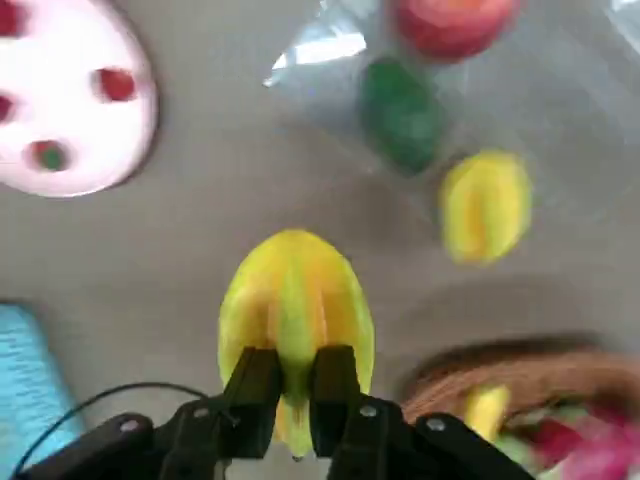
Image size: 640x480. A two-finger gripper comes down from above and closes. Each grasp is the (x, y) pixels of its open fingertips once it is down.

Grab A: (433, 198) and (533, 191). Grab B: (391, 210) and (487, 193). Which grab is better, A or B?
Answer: A

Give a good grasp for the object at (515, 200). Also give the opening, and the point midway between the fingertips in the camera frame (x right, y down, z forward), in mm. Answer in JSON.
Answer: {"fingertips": [[434, 209], [530, 204]], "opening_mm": 87, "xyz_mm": [144, -33, 348]}

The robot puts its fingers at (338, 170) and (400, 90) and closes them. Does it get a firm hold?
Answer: No

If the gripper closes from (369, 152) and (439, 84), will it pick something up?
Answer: Yes

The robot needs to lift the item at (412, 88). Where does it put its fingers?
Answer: [[361, 147], [440, 78]]

